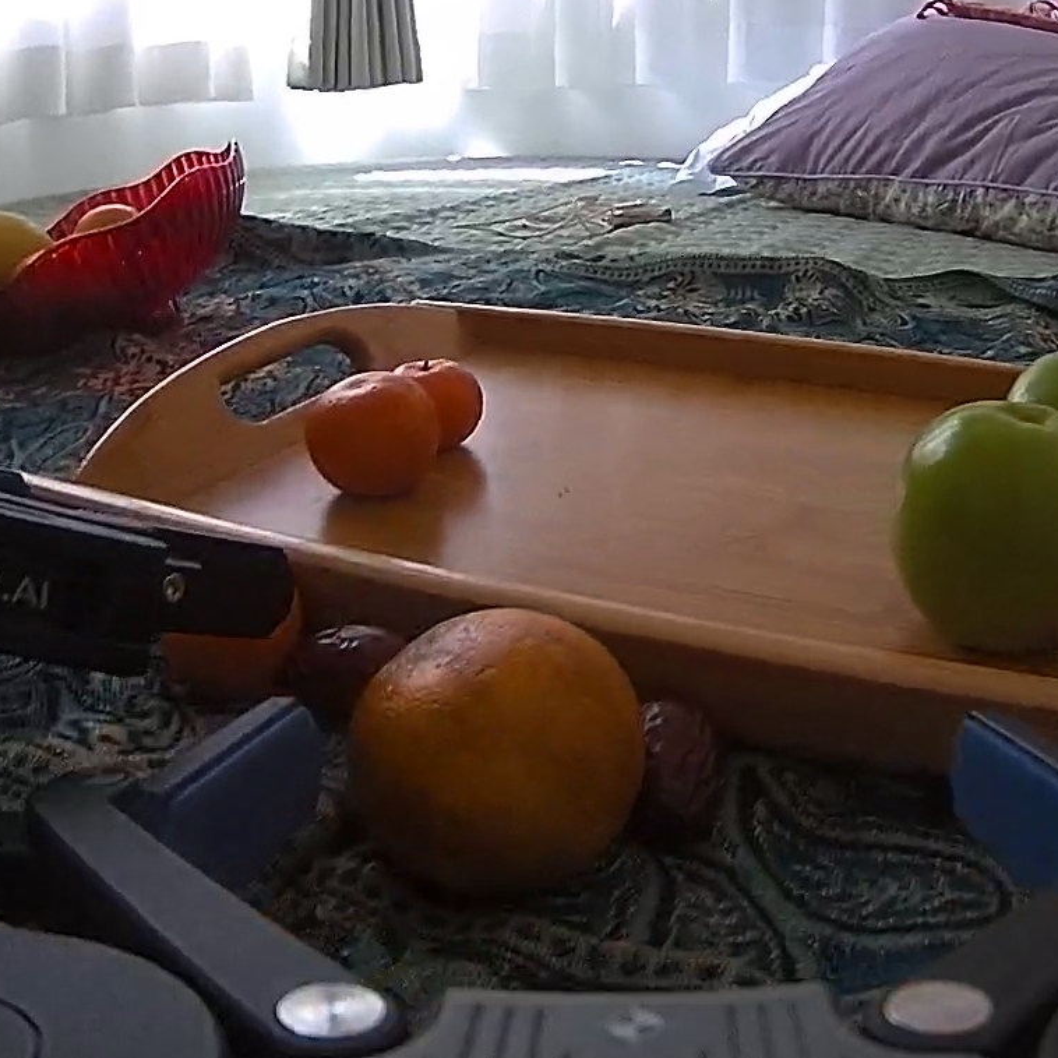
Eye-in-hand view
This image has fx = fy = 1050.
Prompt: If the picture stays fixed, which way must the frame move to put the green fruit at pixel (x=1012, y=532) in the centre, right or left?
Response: right

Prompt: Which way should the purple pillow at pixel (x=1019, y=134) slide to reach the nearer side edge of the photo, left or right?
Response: right

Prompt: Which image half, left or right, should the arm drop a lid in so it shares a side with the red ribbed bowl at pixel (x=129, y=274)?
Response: left

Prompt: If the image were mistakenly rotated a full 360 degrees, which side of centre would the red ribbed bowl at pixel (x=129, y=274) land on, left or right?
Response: left

